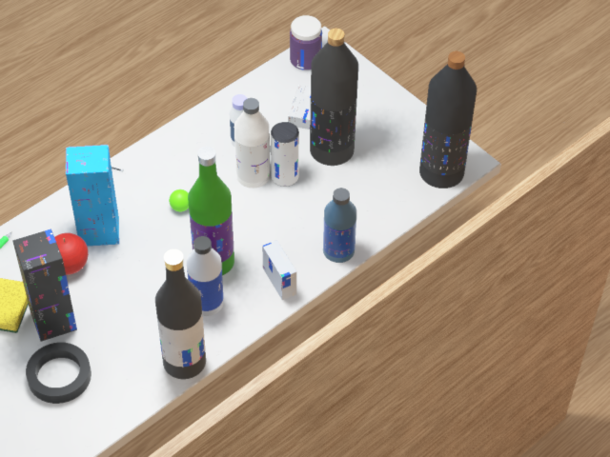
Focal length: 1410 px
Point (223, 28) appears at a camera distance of 3.88 metres.
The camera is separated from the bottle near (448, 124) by 2.58 metres.
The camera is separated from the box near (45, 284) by 2.37 metres.
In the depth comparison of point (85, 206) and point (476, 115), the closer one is point (85, 206).
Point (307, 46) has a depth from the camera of 2.85 metres.
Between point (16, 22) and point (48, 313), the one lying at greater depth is point (16, 22).
